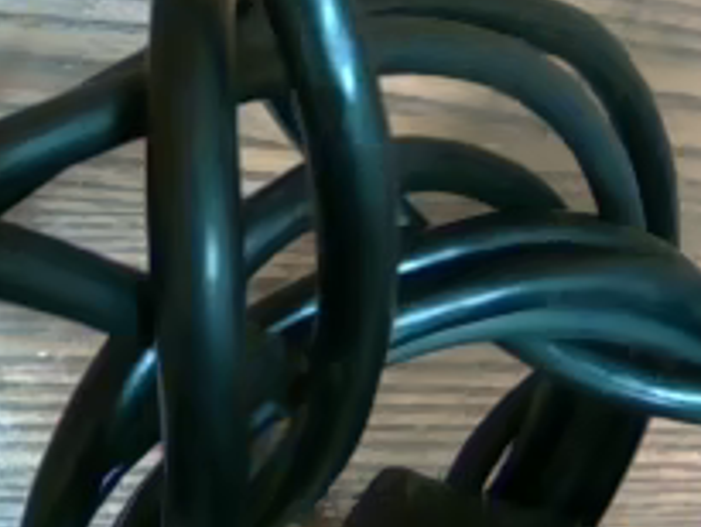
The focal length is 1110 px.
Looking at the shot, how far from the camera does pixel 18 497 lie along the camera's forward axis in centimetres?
18.4

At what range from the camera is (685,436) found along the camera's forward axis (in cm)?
25.6

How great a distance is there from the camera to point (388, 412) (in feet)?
0.712

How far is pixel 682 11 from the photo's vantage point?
222mm
